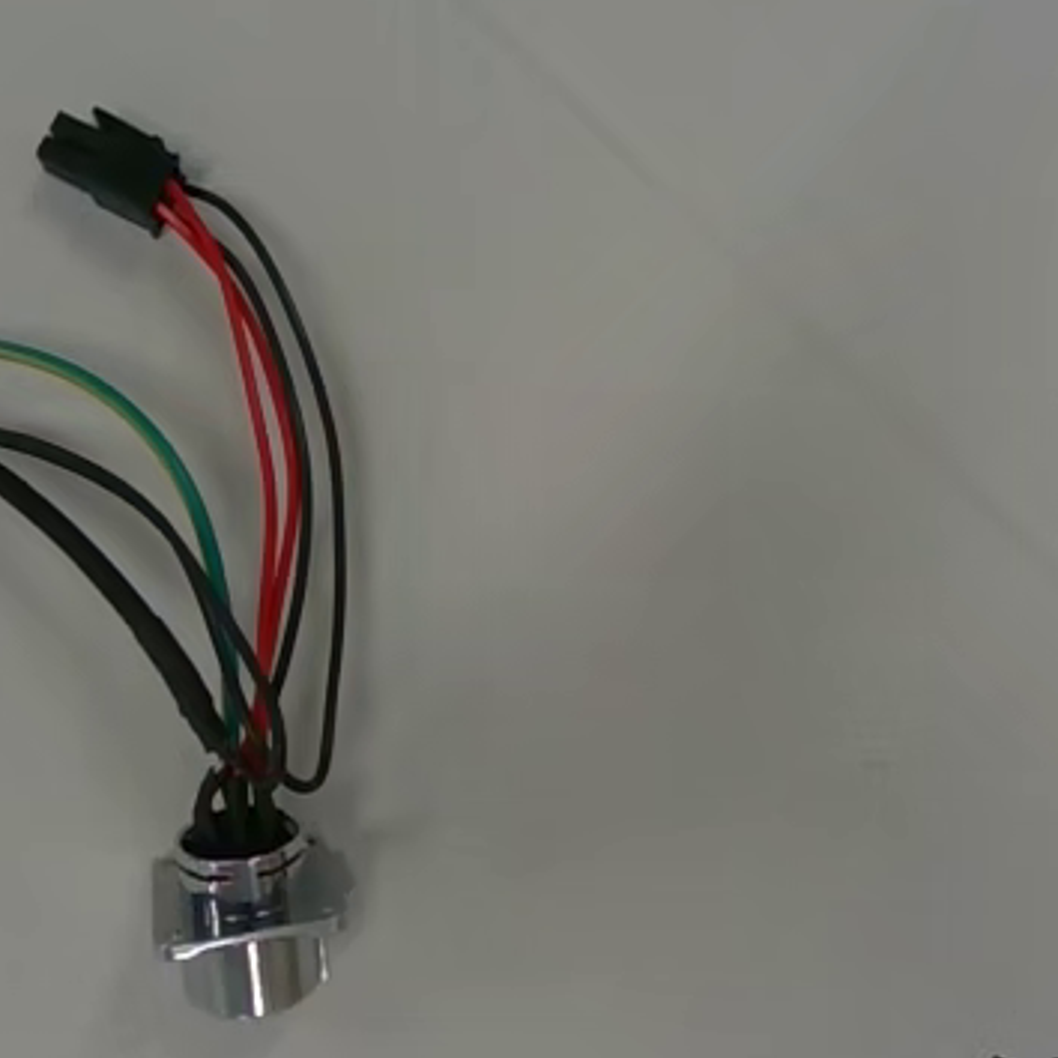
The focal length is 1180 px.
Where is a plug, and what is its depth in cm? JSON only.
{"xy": [106, 171], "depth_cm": 22.0}
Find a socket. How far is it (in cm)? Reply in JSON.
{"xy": [249, 939], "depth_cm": 19.8}
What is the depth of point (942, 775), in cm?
24.0
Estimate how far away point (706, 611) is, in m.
0.24
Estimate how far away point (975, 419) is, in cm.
24.8
